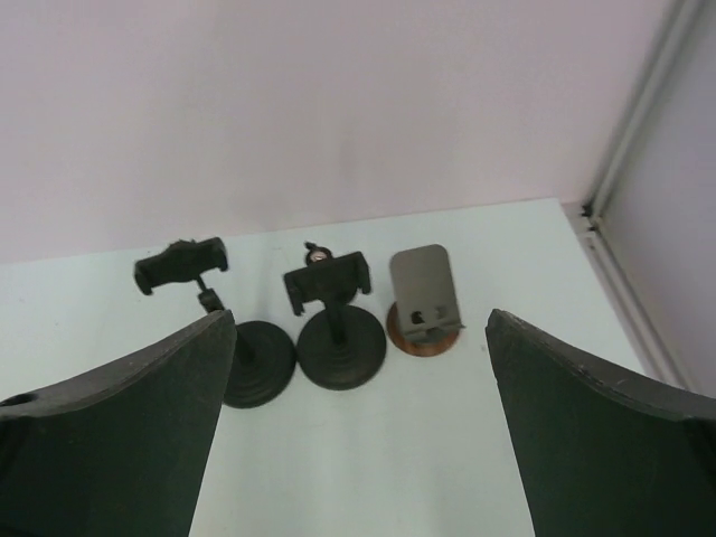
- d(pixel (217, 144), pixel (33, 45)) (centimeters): 20.0
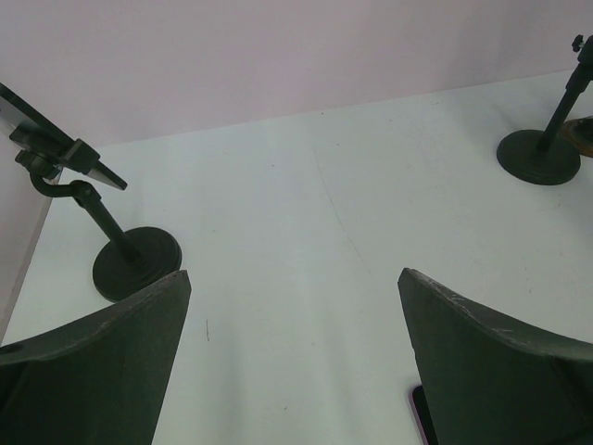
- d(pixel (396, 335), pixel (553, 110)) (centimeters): 51.5
